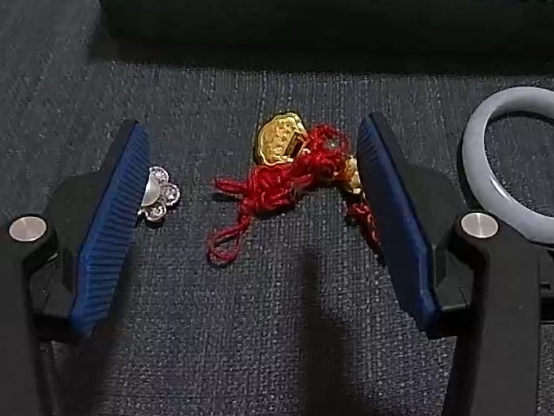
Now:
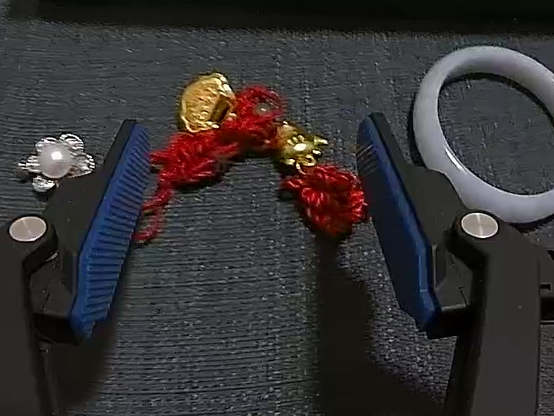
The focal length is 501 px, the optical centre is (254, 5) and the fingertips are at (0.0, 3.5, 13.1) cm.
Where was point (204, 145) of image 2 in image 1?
[282, 177]
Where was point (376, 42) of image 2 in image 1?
[428, 85]
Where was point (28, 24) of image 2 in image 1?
[109, 66]
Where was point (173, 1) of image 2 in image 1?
[244, 46]
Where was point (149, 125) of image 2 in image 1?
[227, 158]
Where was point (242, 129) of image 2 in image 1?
[315, 162]
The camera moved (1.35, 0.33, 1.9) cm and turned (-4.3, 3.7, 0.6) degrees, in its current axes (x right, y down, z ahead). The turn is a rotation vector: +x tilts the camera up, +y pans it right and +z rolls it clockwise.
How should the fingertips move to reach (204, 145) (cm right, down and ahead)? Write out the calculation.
Match in image 1: (282, 177)
Lens distortion: small
With the camera's turn undone = (282, 177) rotated by (4.3, -3.7, -0.6) degrees = (251, 136)
Disparity in x = 251 - 204 = 47 px
Pixels from centre = 251 - 254 = -3 px
Depth = (focal length * move right - pixels from centre * move ahead) / disparity = (501 * 1.35 - (-3) * 1.9) / 47 = (676.35 - (-5.7)) / 47 = 682.05 / 47 = 14.5 cm
Right of the camera ≈ -1.5 cm
Down from the camera ≈ 4.2 cm
Offset = (right, down, depth) - fingertips = (-1.5, 4.2, 14.5) - (0.0, 3.5, 13.1) = (-1.5, 0.7, 1.4) cm
Is that point where the fingertips would close? maybe
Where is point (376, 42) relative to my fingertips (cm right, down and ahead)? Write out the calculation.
Match in image 1: (428, 85)
Lens distortion: too large to triangulate
Estimated depth ≈ 18.4 cm
Right of the camera = (x - centre x) * depth / focal length = (376 - 254) * 18.4 / 501 = 4.5 cm
Down from the camera = (y - centre y) * depth / focal length = (42 - 5) * 18.4 / 501 = 1.4 cm
Offset = (right, down, depth) - fingertips = (4.5, 1.4, 18.4) - (0.0, 3.5, 13.1) = (4.5, -2.1, 5.3) cm
Is that point where the fingertips would close? no
